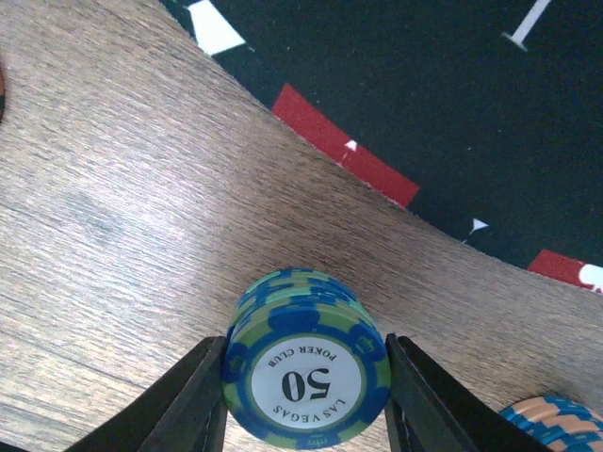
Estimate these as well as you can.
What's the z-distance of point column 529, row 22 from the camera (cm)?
8.8 centimeters
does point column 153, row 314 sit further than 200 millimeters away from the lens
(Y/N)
N
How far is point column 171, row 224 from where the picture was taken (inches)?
4.0 inches
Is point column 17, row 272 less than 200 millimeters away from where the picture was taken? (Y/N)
Y
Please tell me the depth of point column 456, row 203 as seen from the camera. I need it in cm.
10.0 centimeters
